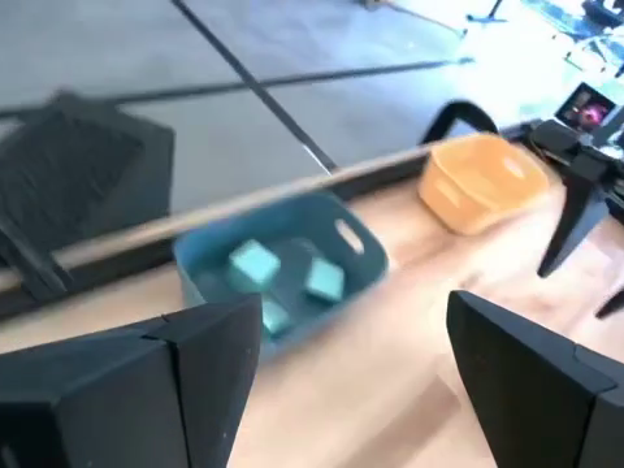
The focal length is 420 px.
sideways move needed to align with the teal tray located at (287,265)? 37 mm to the left
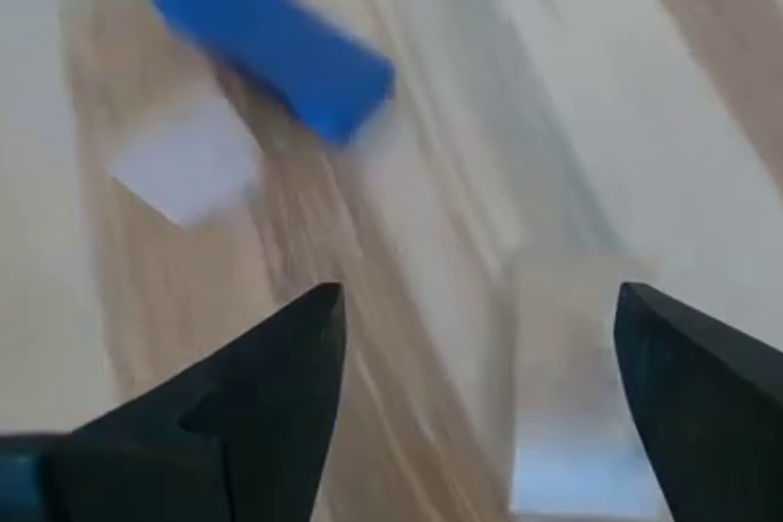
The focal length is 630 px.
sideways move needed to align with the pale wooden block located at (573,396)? 30 mm to the right
